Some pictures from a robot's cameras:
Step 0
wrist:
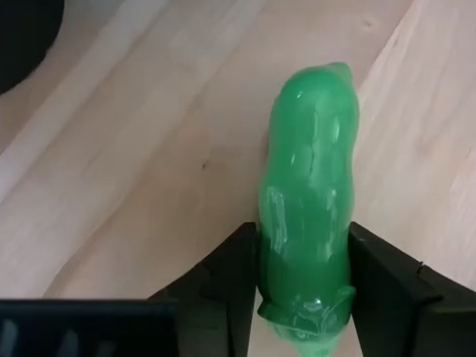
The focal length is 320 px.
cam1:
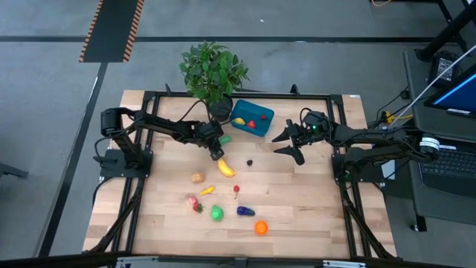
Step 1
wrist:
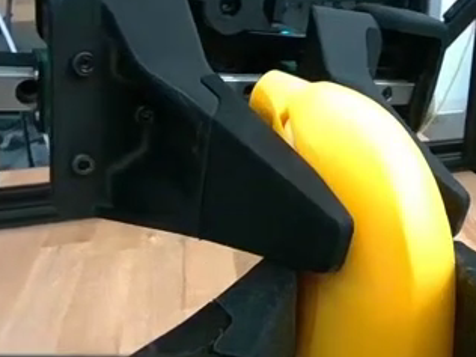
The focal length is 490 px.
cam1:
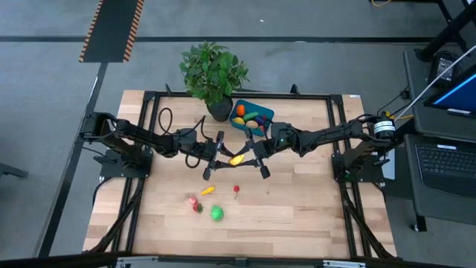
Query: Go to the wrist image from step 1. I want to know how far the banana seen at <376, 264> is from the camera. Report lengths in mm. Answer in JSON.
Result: {"answer_mm": 82}
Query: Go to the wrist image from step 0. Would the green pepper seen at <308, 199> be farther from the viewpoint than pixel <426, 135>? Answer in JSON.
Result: {"answer": false}
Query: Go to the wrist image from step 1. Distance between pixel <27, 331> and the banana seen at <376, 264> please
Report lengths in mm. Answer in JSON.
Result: {"answer_mm": 397}
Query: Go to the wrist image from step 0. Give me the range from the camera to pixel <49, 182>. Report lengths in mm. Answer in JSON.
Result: {"answer_mm": 109}
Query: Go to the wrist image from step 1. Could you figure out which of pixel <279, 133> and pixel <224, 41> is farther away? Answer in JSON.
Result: {"answer": "pixel <224, 41>"}
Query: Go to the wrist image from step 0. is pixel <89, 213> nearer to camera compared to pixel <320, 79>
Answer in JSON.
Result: {"answer": false}
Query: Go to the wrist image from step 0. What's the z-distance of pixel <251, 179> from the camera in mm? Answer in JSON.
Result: {"answer_mm": 109}
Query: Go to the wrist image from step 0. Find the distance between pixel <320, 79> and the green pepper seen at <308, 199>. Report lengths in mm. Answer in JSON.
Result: {"answer_mm": 31}
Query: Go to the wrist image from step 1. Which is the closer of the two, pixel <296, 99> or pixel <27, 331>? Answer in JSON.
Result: {"answer": "pixel <296, 99>"}
